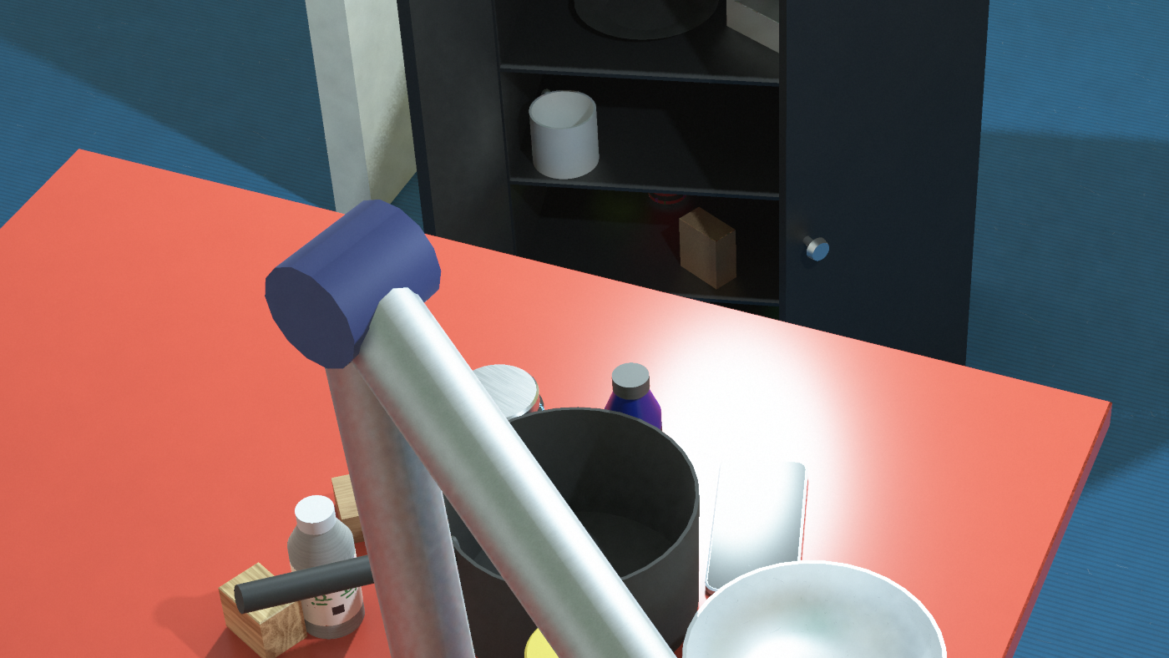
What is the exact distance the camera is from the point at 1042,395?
2.113 metres

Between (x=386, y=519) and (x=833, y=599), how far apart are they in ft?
2.011

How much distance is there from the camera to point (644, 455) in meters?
1.963

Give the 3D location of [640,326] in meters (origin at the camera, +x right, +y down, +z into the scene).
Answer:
(0.050, -0.002, 2.208)

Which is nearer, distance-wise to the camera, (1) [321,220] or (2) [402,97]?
(1) [321,220]

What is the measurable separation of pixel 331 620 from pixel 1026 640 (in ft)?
4.135

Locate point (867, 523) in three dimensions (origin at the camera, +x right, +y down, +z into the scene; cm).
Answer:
(23.0, 15.9, 200.7)

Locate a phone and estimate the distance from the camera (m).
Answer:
(756,518), 2.007 m

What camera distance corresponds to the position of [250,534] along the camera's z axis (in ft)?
6.671

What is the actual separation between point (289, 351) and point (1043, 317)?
1484mm

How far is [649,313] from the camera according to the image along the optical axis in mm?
2222

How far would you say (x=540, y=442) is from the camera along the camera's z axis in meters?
1.976

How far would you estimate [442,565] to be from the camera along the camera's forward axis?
141.1cm

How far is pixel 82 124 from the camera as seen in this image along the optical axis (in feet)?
12.656

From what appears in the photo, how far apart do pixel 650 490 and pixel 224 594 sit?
34.7cm

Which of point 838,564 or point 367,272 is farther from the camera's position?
point 838,564

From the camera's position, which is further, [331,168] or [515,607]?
[331,168]

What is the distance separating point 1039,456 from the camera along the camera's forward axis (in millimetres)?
2056
